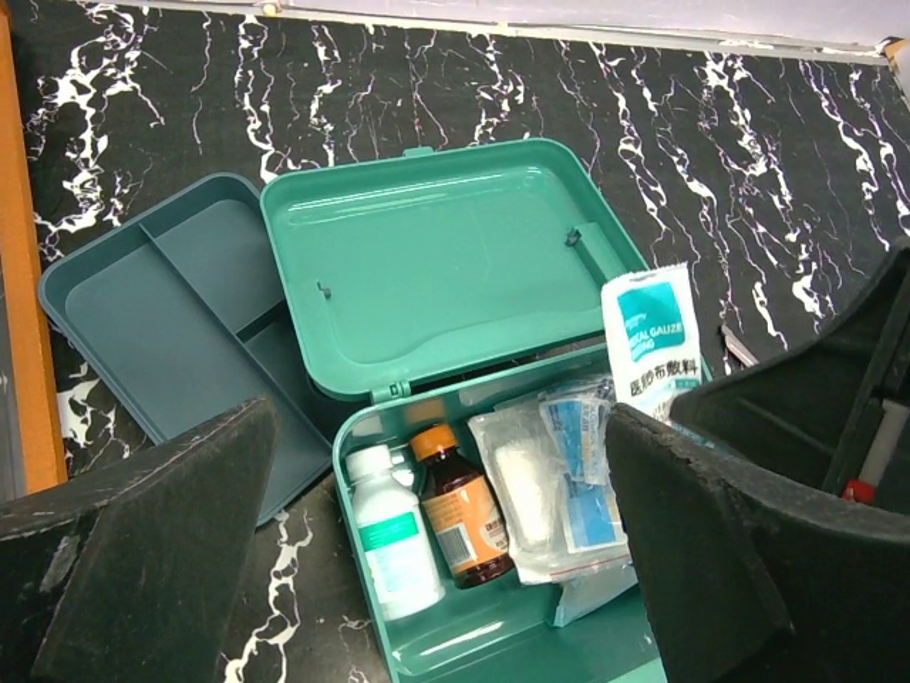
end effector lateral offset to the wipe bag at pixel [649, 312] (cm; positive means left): -9
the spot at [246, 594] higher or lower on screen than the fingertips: lower
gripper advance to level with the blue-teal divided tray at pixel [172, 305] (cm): 19
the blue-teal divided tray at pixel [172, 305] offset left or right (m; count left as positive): 0.19
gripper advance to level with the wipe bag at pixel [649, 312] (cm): 9
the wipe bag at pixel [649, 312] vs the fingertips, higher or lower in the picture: higher
